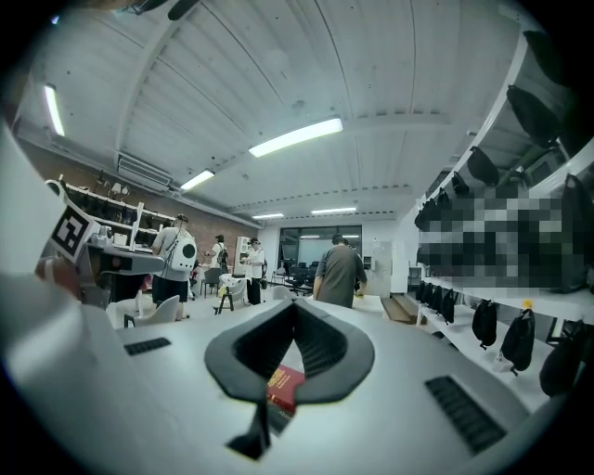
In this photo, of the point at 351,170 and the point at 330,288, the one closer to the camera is the point at 330,288.
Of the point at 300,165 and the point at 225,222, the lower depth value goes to the point at 300,165.
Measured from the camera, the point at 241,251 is 16.2 feet away.
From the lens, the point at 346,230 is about 15.2 feet away.
